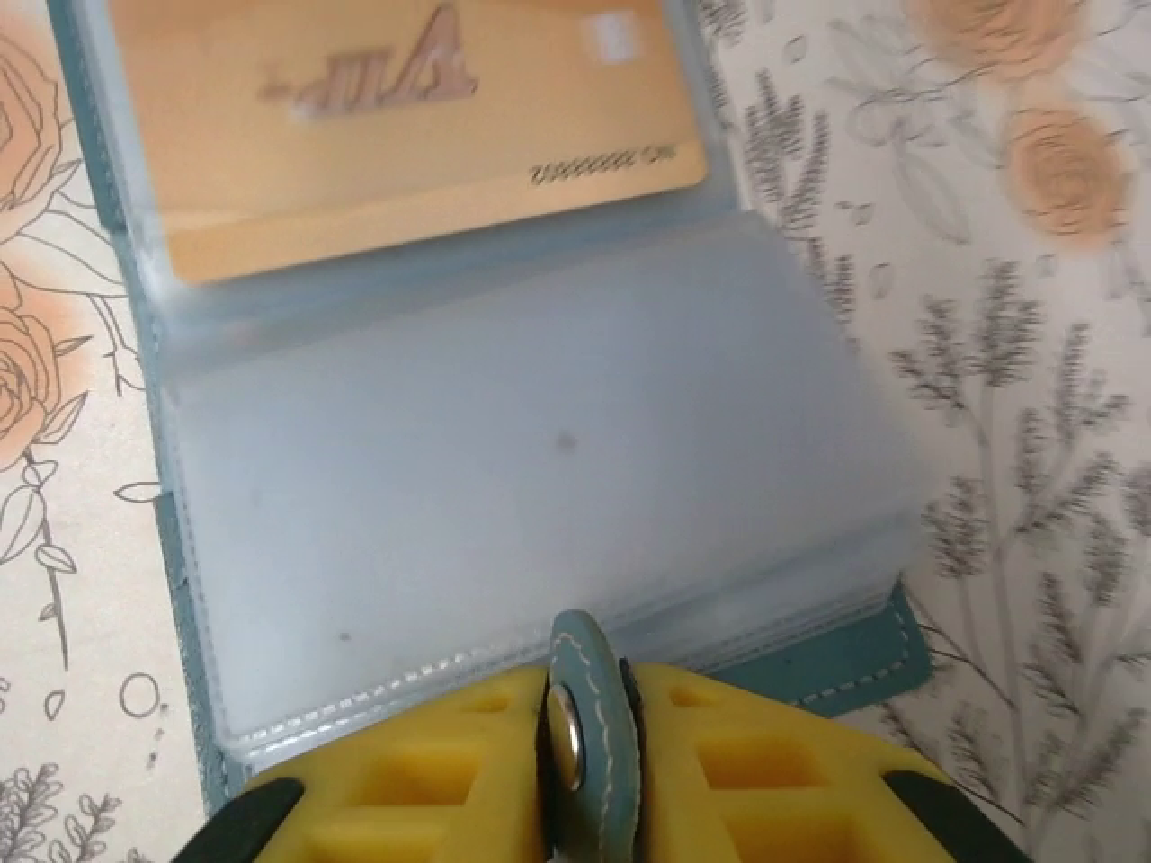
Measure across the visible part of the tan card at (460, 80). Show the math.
Physical span ≈ 8.7 cm
Endpoints: (144, 144), (671, 38)
Span in pixels = sqrt((671 - 144)^2 + (144 - 38)^2) = 538 px
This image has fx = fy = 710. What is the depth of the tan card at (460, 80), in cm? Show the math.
Depth = focal length * physical span / span in pixels = 710 * 8.7 / 538 = 11.5 cm
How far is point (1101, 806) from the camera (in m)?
0.129
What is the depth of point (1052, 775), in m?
0.128
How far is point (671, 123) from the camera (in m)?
0.120
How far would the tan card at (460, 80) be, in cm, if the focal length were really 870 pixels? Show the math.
Depth = focal length * physical span / span in pixels = 870 * 8.7 / 538 = 14.1 cm
